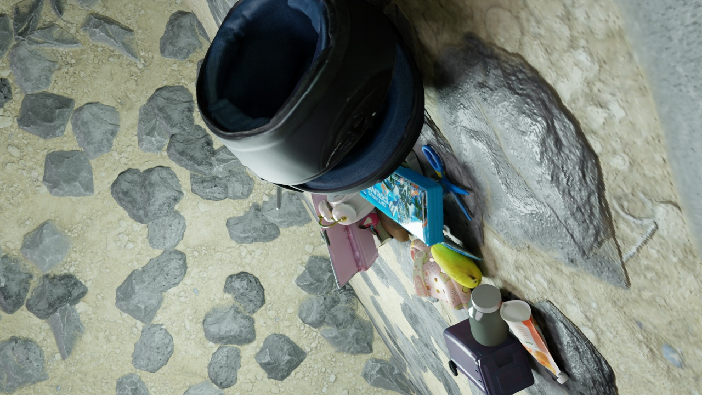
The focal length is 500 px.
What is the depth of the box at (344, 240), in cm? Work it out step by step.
Opposite edges: (312, 194), (341, 287)
Real size ≈ 22.2 cm
Size in pixels = √((341 - 312)² + (287 - 194)²) = 97 px
Distance = focal length · real size / size in pixels = 500 · 22.2 / 97 = 114.4 cm
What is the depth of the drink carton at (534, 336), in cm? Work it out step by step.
Opposite edges: (507, 301), (564, 382)
Real size ≈ 14.1 cm
Size in pixels = √((564 - 507)² + (382 - 301)²) = 99 px
Distance = focal length · real size / size in pixels = 500 · 14.1 / 99 = 71.2 cm
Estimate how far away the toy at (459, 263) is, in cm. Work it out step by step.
Opposite edges: (430, 247), (480, 283)
Real size ≈ 9.7 cm
Size in pixels = √((480 - 430)² + (283 - 247)²) = 62 px
Distance = focal length · real size / size in pixels = 500 · 9.7 / 62 = 78.2 cm
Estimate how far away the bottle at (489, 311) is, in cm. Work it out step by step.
Opposite edges: (481, 283), (495, 346)
Real size ≈ 9.9 cm
Size in pixels = √((495 - 481)² + (346 - 283)²) = 65 px
Distance = focal length · real size / size in pixels = 500 · 9.9 / 65 = 76.2 cm
